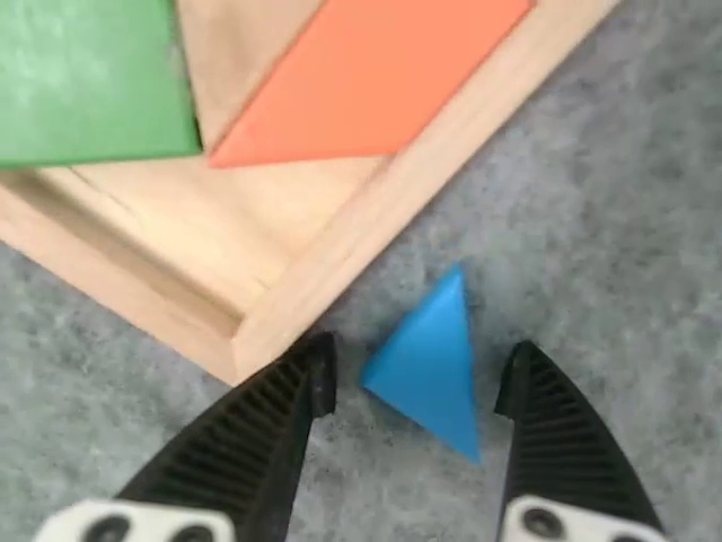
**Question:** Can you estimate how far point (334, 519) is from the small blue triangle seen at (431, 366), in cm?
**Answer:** 5.8

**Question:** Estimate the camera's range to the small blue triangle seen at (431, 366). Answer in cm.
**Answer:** 10.9

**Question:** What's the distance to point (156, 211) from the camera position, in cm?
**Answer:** 10.1

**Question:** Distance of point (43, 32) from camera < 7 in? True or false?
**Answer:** true

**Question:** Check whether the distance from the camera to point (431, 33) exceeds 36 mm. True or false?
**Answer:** true

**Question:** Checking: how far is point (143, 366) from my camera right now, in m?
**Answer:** 0.117

